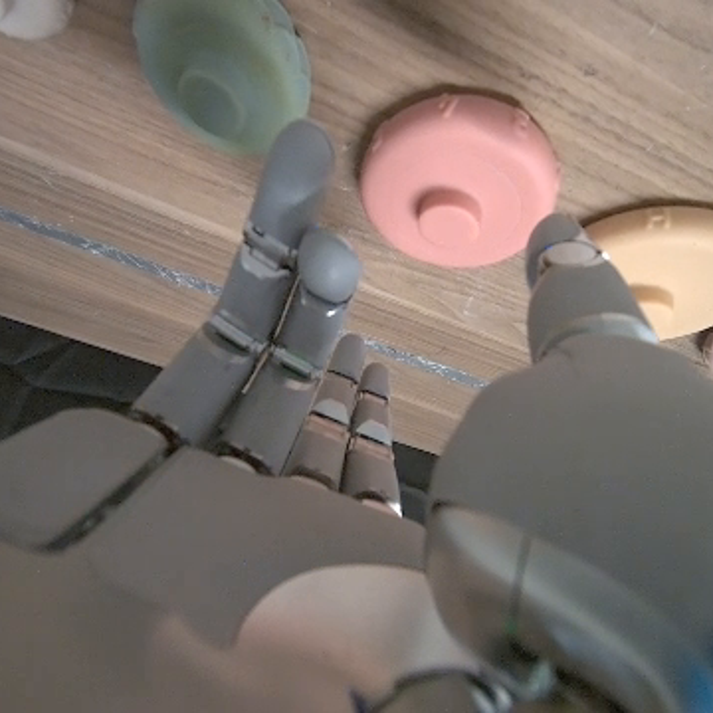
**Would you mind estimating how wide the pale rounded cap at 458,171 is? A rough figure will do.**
78 mm

